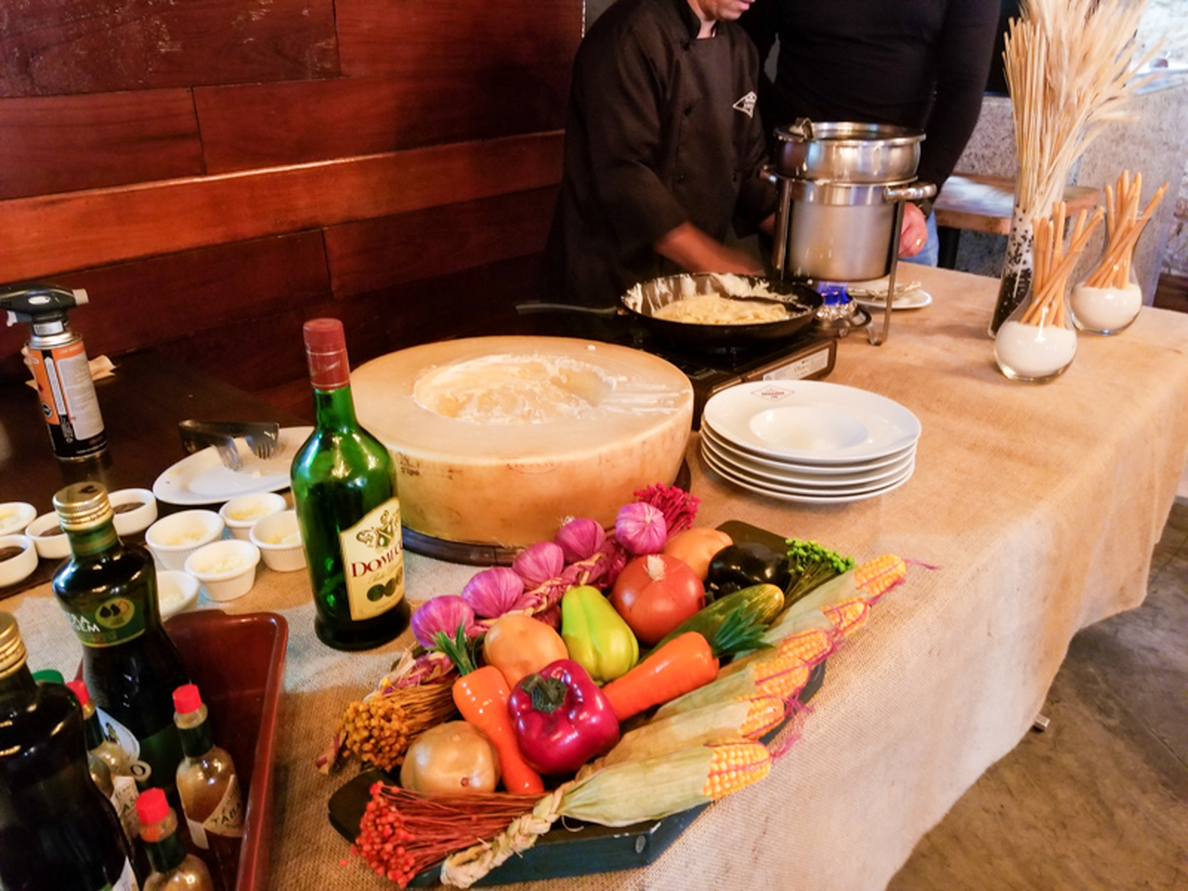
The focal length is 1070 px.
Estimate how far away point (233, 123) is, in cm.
187.5
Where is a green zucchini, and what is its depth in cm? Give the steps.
Position in the image: (728, 605)
Edge pixels: (655, 646), (783, 594)
Size in pixels = √((783 - 655)² + (646 - 594)²) = 138 px
True size ≈ 12.4 cm
Distance from the camera = focal length × true size / size in pixels = 1070 × 12.4 / 138 = 96.1 cm
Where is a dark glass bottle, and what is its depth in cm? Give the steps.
Position in the image: (346, 510)
Edge pixels: (322, 320), (364, 646)
Size in pixels = √((364 - 322)² + (646 - 320)²) = 329 px
True size ≈ 30.2 cm
Distance from the camera = focal length × true size / size in pixels = 1070 × 30.2 / 329 = 98.2 cm
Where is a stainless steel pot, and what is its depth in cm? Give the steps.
Position in the image: (841, 227)
Edge pixels: (774, 245), (934, 193)
Size in pixels = √((934 - 774)² + (245 - 193)²) = 168 px
True size ≈ 25.7 cm
Distance from the camera = focal length × true size / size in pixels = 1070 × 25.7 / 168 = 163.7 cm
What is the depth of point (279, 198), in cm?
197.7
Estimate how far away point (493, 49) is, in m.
2.279
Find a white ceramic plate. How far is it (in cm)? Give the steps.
Position in the image: (811, 422)
Edge pixels: (703, 412), (919, 431)
Size in pixels = √((919 - 703)² + (431 - 412)²) = 217 px
True size ≈ 26.9 cm
Distance from the camera = focal length × true size / size in pixels = 1070 × 26.9 / 217 = 132.6 cm
